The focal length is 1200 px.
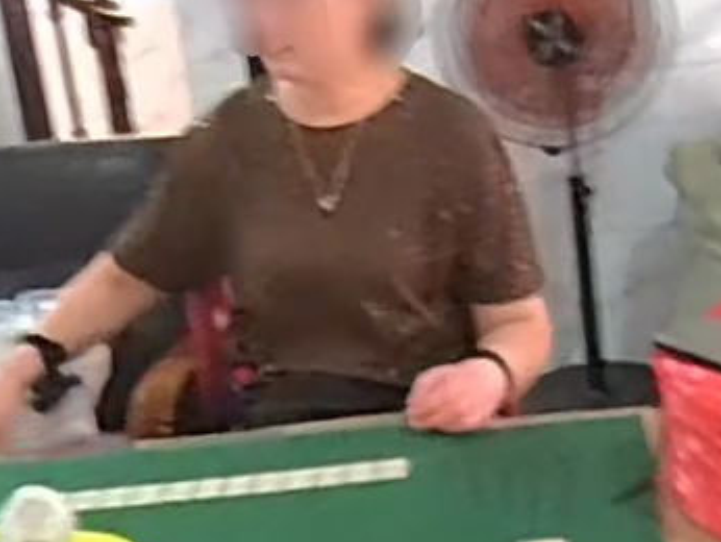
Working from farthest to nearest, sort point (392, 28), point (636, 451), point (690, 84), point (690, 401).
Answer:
point (690, 84)
point (392, 28)
point (636, 451)
point (690, 401)

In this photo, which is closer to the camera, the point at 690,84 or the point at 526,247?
the point at 526,247

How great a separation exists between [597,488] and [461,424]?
0.598 feet

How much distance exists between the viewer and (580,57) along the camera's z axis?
2.154 metres

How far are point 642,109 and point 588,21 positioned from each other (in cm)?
19.2

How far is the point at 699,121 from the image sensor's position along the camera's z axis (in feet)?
7.056

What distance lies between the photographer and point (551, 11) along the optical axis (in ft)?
6.995

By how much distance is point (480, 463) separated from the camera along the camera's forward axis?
108.4 centimetres

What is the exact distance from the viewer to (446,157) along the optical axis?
53.05 inches

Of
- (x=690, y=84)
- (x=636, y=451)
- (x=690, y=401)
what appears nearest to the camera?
(x=690, y=401)

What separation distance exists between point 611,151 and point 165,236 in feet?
3.475

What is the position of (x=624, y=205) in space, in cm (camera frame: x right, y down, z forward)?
(50.9, -12.7, 228.6)

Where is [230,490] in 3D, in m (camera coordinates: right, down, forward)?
(-0.118, 0.200, 1.105)

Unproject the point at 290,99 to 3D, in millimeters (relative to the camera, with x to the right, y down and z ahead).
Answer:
(-78, -194, 1360)

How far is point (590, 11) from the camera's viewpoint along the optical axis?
212.0 centimetres

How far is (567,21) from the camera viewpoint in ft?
6.992

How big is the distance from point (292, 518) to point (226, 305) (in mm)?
527

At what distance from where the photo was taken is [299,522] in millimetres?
1067

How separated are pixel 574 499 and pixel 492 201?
434mm

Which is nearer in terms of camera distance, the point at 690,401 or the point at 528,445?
the point at 690,401

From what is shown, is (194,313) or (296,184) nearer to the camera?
(296,184)

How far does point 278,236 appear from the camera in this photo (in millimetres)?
1400

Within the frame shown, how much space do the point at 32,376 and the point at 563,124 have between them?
1.185 m
